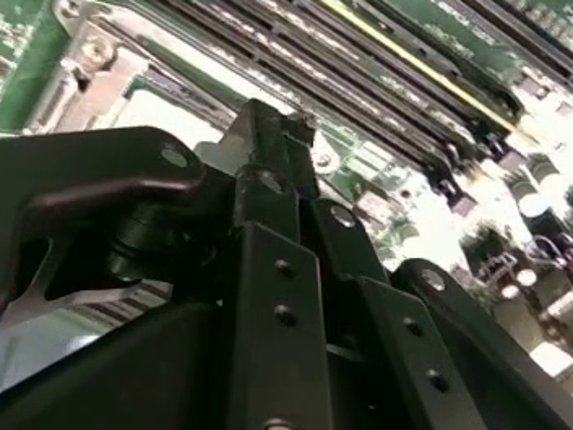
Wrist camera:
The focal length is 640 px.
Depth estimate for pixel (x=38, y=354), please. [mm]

238 millimeters.

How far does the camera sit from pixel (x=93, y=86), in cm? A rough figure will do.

19 centimeters, roughly.

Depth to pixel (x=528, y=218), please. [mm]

It's roughly 235 millimeters from the lens.

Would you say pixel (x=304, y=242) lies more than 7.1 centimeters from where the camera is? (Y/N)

Y

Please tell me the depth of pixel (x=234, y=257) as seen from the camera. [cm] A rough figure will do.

Roughly 9 centimeters from the viewpoint.

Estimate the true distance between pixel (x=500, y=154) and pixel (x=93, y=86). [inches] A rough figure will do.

My estimate is 5 inches.

